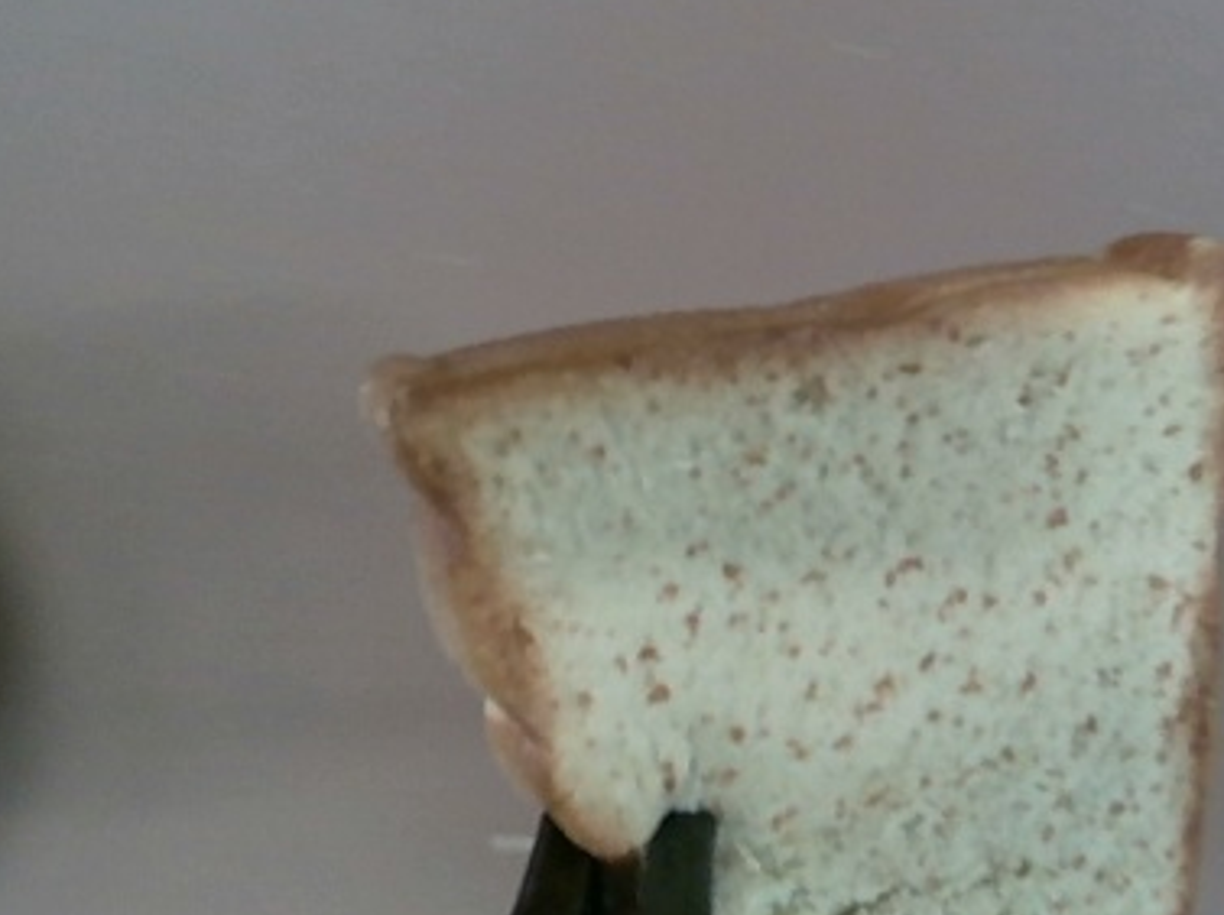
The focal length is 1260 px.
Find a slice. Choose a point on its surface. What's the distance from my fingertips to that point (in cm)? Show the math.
Where the fingertips would meet: at (632, 887), depth ≈ 16.4 cm
Slice: at (871, 618), depth ≈ 15.5 cm
Forward = object depth - fingertip depth = 15.5 - 16.4 = -0.9 cm
Right of the fingertips ≈ 3.0 cm
Down from the fingertips ≈ -3.7 cm
Distance = sqrt(forward^2 + right^2 + down^2) = sqrt((-0.9)^2 + 3.0^2 + (-3.7)^2) = 4.8 cm
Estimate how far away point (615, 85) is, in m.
0.363
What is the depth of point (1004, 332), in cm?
15.3
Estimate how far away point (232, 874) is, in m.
0.409
